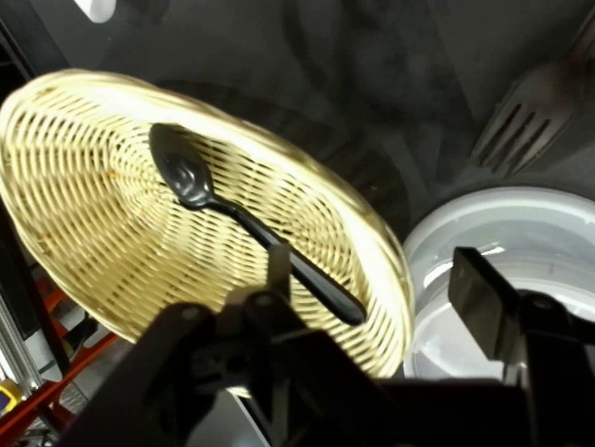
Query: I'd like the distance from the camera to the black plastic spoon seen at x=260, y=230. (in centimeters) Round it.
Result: The black plastic spoon seen at x=260, y=230 sits about 24 cm away.
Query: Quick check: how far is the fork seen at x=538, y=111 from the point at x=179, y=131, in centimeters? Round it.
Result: Approximately 18 cm.
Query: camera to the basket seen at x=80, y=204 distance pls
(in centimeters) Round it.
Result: It's roughly 28 cm from the lens.
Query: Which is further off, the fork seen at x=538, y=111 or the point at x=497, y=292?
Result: The fork seen at x=538, y=111 is further.
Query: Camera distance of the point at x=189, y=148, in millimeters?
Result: I'd estimate 252 mm.
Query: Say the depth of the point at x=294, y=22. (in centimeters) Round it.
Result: That's 21 cm.
